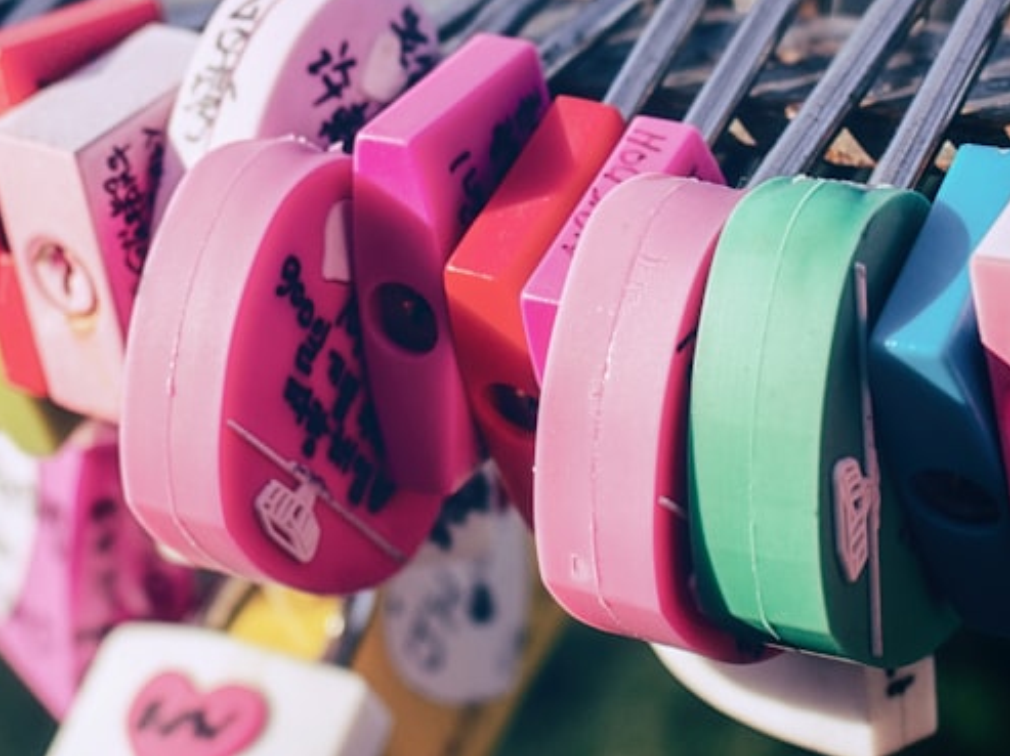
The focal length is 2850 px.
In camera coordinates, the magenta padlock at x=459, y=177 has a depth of 27 cm.
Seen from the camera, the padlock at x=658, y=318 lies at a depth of 24 cm.
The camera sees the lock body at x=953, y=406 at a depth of 23 cm.
